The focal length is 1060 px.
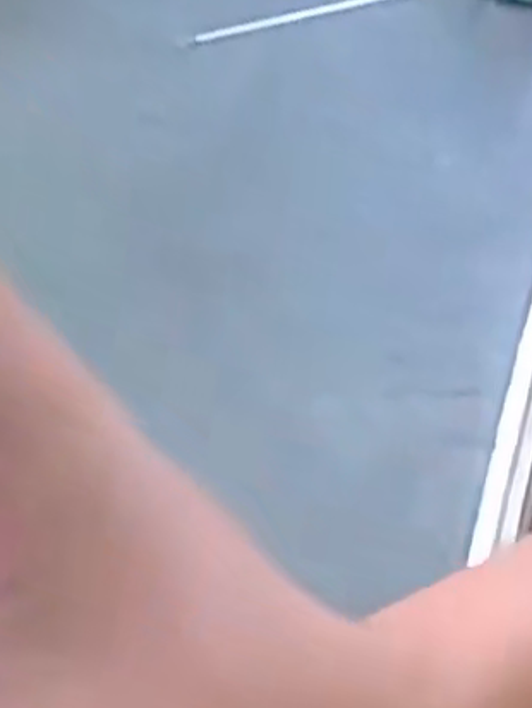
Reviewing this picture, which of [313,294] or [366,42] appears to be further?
[366,42]

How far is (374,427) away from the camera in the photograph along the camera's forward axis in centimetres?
42.9

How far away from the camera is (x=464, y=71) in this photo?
0.653 metres

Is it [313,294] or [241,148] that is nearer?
[313,294]

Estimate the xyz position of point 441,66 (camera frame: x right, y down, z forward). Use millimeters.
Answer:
(105, -170, 661)

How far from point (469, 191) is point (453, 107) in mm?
87

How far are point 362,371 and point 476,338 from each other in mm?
54

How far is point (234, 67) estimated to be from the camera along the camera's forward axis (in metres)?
0.657

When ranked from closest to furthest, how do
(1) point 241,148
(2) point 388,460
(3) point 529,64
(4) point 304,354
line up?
1. (2) point 388,460
2. (4) point 304,354
3. (1) point 241,148
4. (3) point 529,64

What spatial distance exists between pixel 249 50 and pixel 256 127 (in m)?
0.090

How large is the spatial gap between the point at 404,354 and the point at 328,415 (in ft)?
0.140

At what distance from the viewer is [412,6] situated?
0.708 metres

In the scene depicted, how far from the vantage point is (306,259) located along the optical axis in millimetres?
506

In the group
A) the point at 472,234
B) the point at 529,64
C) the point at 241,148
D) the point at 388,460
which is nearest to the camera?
the point at 388,460

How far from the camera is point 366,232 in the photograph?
527 mm

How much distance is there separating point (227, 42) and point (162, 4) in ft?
0.406

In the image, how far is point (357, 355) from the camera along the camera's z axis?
454 millimetres

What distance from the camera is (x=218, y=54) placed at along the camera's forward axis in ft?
2.198

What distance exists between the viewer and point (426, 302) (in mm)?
479

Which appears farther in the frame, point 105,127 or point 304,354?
point 105,127

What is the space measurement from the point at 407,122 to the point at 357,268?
14.5 cm

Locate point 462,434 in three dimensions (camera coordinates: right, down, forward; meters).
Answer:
(0.077, 0.032, 0.413)

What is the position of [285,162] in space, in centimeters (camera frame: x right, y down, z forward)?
(1.1, -9.9, 57.2)
